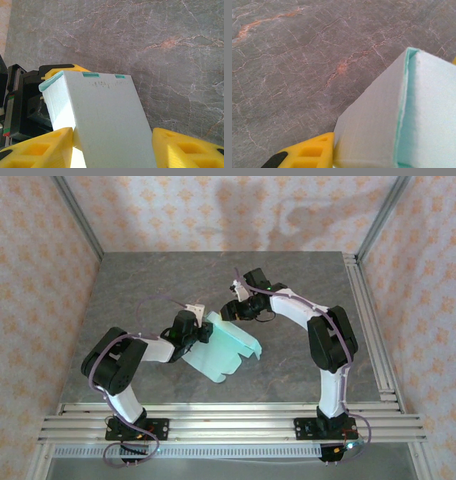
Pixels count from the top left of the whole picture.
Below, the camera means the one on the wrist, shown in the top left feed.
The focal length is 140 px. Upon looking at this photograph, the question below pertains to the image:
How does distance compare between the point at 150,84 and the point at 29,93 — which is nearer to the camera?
the point at 29,93

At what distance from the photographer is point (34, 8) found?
34.8cm

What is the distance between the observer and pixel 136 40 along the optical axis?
174 mm

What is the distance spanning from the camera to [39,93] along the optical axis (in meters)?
0.142

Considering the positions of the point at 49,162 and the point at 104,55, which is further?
the point at 104,55

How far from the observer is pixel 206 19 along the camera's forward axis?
0.423 feet

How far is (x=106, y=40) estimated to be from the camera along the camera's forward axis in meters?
0.204

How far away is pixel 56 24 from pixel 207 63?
0.284 m

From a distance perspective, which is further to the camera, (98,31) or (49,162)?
(98,31)

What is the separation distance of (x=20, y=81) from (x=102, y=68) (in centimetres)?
10.7

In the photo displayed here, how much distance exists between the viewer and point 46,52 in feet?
1.026

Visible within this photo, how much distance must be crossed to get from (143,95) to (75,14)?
193mm

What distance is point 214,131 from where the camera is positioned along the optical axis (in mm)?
126

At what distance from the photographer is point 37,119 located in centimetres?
12.9

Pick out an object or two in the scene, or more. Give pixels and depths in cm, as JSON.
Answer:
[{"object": "box", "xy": [108, 115], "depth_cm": 11.5}]

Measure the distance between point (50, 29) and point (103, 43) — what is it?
16.5 cm

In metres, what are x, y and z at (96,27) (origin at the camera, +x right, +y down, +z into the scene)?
(-0.027, -0.087, 0.216)

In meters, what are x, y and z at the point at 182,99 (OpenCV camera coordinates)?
(0.073, 0.018, 0.142)
